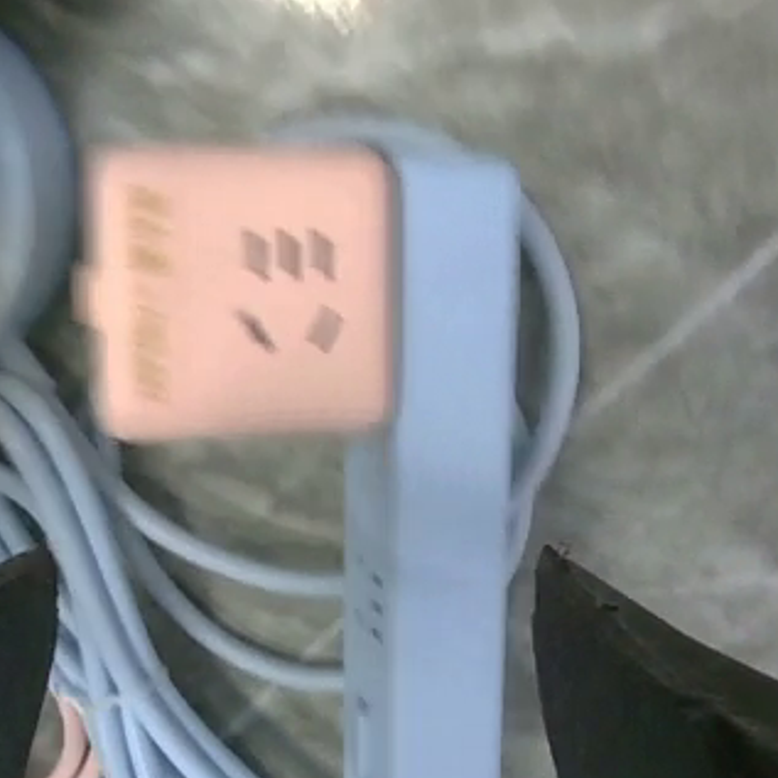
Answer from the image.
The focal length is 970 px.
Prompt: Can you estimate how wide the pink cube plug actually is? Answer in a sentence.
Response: I'd put it at 59 millimetres.

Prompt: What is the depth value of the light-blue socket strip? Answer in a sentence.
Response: Its depth is about 205 millimetres.

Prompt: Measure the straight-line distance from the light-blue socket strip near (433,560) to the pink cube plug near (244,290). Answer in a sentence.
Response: I'd say 69 millimetres.

